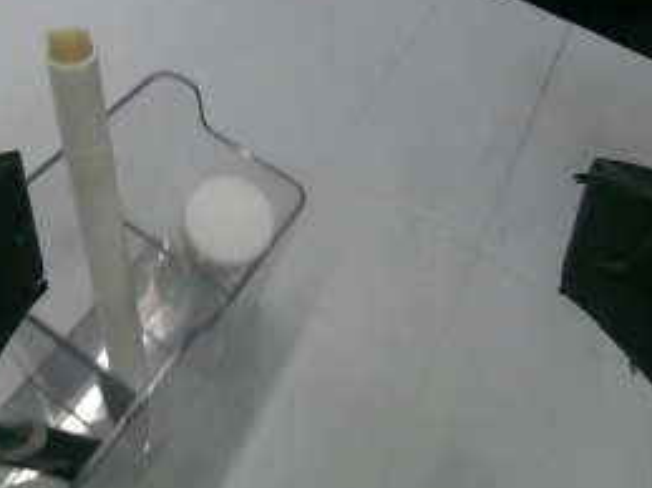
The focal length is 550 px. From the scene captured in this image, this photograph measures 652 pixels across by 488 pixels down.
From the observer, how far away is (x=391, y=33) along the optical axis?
378mm

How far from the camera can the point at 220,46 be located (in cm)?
32.8

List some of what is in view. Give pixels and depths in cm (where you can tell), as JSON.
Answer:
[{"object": "cap", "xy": [227, 225], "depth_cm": 15.1}, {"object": "bin", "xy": [265, 177]}, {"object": "stick", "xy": [96, 227], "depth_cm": 15.1}]

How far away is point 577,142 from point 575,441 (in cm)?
19.5

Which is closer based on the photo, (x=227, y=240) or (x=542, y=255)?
(x=227, y=240)

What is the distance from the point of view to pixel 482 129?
1.148 feet

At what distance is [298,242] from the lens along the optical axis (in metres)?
0.270

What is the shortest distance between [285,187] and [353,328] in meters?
0.099

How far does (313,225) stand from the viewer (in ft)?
0.912

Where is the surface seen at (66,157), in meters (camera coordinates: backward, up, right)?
(-0.140, 0.023, -0.070)

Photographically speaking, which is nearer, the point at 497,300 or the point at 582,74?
the point at 497,300

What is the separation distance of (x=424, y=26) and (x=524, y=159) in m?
0.124

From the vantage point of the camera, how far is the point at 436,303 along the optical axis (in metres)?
0.275

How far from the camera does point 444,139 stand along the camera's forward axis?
33.6 centimetres

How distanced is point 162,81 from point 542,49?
0.334 meters

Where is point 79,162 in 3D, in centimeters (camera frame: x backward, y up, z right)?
(-13.9, 2.2, -6.6)

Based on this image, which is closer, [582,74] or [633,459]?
[633,459]

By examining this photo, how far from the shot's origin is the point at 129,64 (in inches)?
11.89
